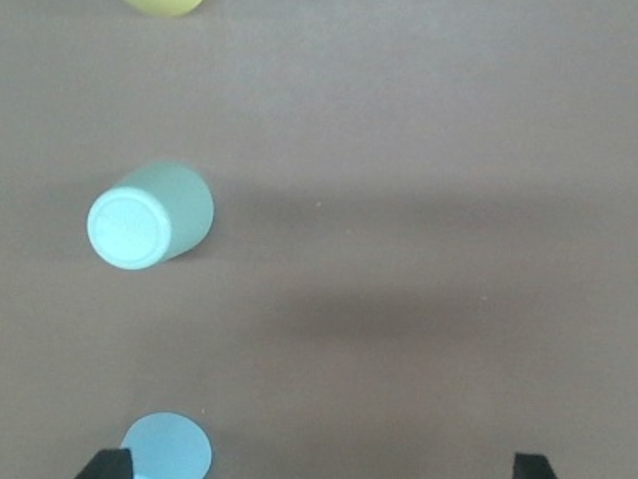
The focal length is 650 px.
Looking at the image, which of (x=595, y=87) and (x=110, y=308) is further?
(x=110, y=308)

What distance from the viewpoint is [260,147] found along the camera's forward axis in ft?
1.647

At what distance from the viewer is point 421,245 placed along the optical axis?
0.510m

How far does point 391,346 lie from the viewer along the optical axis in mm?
531

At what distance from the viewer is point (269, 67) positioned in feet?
1.601

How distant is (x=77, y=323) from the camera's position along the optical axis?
544 mm

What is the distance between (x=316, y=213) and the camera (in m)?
0.510

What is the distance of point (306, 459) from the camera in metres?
0.559

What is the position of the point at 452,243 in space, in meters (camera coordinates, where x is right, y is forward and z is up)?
(0.107, 0.508, -0.003)

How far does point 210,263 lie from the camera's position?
0.525 metres

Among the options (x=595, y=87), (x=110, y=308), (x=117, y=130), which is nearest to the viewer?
(x=595, y=87)

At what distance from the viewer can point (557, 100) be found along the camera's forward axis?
47.7cm

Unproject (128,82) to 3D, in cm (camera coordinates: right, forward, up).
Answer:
(-14.3, 49.8, 11.9)

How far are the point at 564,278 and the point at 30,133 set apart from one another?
0.435 m

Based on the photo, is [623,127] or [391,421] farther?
[391,421]

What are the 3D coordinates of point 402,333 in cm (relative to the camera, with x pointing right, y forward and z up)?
(7.0, 52.7, -7.7)

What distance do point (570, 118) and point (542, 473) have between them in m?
0.403

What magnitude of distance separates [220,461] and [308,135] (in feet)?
0.952

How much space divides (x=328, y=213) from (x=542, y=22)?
21.8 centimetres

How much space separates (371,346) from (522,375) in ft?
0.426

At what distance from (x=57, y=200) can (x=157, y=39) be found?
0.149 m

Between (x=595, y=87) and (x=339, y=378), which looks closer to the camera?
(x=595, y=87)

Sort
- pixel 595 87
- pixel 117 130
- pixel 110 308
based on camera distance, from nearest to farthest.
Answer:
pixel 595 87 < pixel 117 130 < pixel 110 308
